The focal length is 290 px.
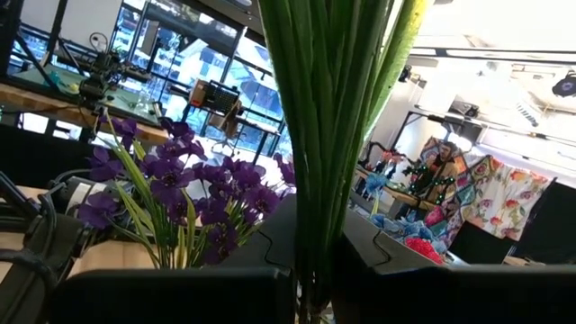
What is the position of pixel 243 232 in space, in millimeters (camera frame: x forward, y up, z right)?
(275, -69, -40)

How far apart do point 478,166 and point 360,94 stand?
5337mm

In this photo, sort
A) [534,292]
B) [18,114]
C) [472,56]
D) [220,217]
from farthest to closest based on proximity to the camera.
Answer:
[472,56]
[18,114]
[220,217]
[534,292]

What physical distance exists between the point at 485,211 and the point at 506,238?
1.480 ft

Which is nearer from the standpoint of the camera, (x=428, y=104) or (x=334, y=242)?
(x=334, y=242)

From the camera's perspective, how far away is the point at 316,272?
8.3 centimetres

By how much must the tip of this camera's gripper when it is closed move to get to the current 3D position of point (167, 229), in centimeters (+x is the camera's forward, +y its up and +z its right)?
(16.8, -4.8, -12.3)

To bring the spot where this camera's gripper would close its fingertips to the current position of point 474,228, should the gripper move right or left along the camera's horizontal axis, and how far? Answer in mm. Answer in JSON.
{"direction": "right", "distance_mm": 2852}

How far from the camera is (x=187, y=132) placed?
29.8 cm

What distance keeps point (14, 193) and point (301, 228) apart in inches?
26.39

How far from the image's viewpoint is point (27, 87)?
4.764 feet

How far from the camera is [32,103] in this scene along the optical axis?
1399mm

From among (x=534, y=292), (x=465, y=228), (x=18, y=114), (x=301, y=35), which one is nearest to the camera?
(x=534, y=292)

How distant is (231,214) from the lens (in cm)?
26.9

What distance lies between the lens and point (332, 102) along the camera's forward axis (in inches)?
2.92

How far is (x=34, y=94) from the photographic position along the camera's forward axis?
1447mm

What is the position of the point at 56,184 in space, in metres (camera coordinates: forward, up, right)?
(0.356, -0.030, -0.282)

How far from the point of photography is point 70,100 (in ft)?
4.87

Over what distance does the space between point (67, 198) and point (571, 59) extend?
310.9 cm

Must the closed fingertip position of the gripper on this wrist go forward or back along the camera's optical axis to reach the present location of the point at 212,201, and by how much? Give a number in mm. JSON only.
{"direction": "forward", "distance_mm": 161}

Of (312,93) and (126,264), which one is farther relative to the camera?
(126,264)

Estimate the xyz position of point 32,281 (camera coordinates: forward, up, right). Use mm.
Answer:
(260, -109, -227)

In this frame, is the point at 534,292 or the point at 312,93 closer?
the point at 534,292

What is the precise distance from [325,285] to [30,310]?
30.4 centimetres

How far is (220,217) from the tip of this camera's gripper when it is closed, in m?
0.18

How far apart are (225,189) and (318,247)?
0.20m

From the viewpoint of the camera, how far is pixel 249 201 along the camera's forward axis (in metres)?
0.25
